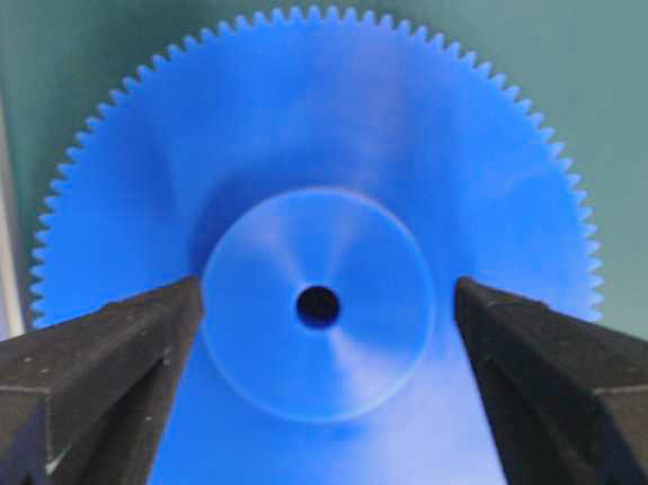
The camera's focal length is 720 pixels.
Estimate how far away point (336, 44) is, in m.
0.20
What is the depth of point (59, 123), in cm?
20.4
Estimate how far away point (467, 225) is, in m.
0.20
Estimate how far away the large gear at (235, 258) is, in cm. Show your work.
Actual size ≈ 15.5 cm
Edges: (38, 259), (593, 257)
Apparent size = √((593 − 38)² + (259 − 257)²) = 555 px
Distance = focal length × actual size / apparent size = 720 × 15.5 / 555 = 20.1 cm
